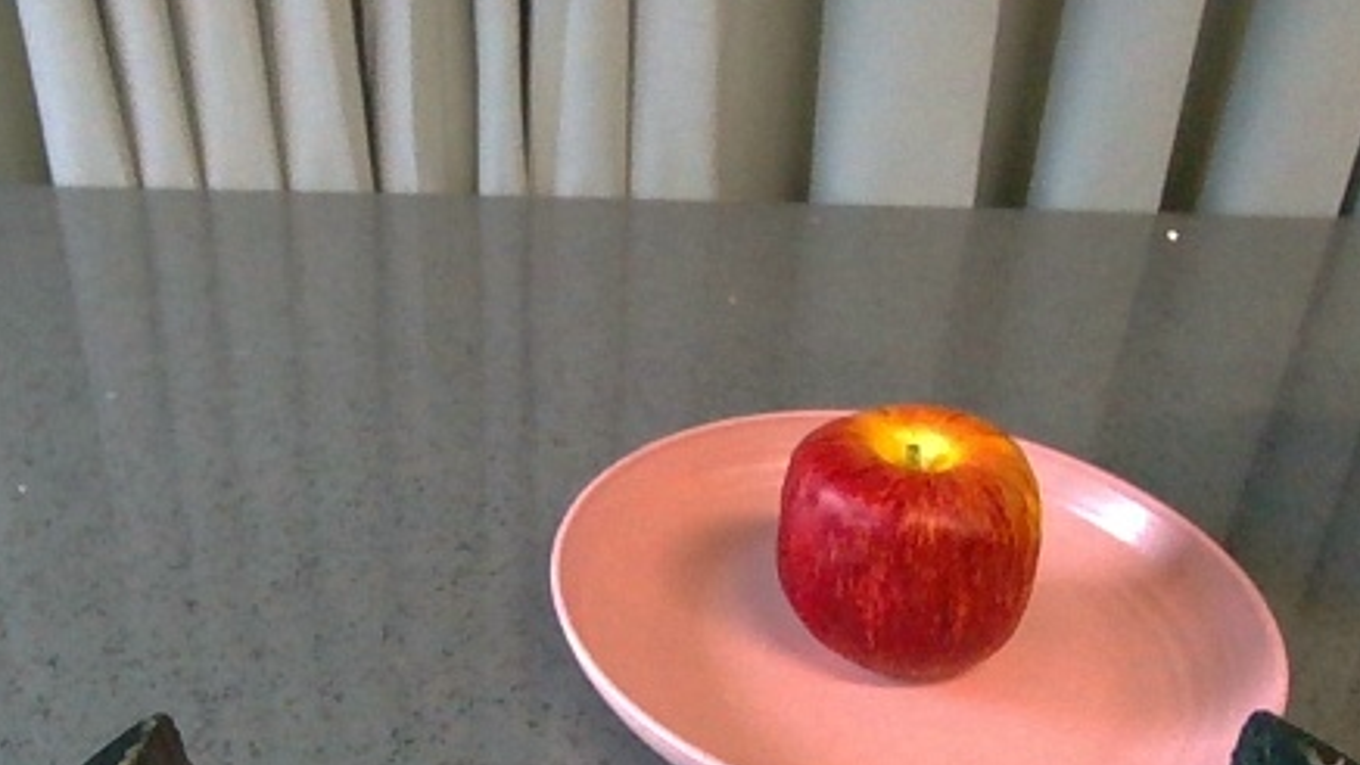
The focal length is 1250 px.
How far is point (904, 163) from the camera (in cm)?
71.9
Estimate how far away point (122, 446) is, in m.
0.458
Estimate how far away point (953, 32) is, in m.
0.679
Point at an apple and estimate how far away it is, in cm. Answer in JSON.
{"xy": [913, 539], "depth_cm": 30.1}
